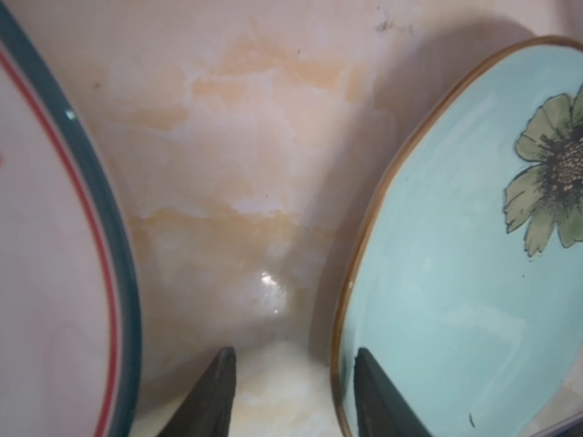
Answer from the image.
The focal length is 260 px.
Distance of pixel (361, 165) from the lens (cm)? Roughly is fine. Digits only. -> 10
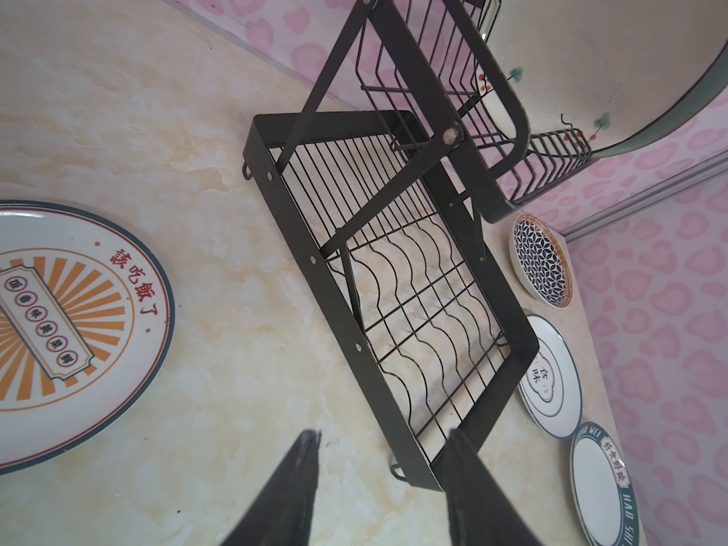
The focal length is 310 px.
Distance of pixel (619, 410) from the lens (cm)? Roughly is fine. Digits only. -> 68
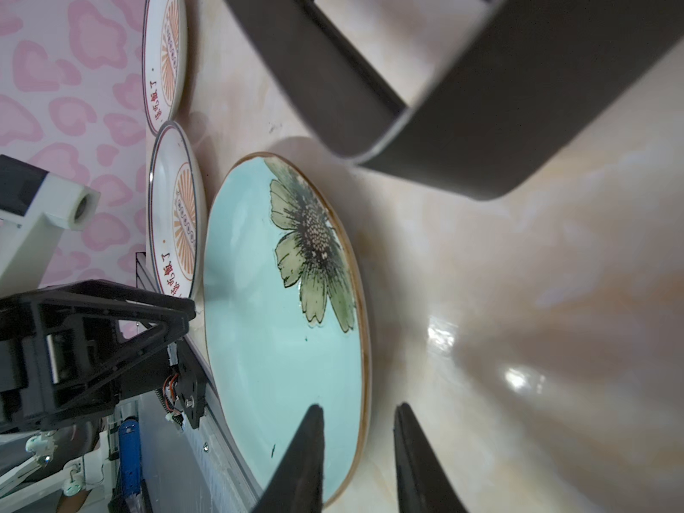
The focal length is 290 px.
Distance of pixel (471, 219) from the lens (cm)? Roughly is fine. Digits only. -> 10
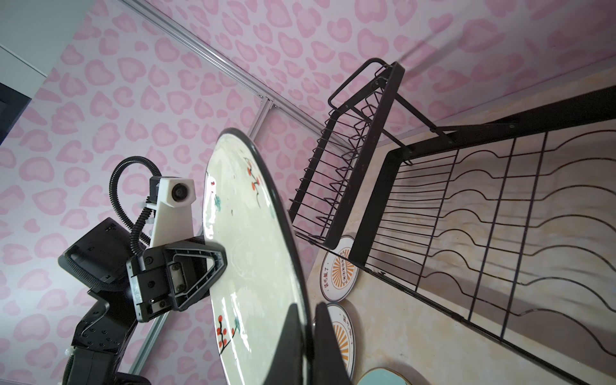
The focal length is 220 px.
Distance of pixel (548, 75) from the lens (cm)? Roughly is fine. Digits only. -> 37
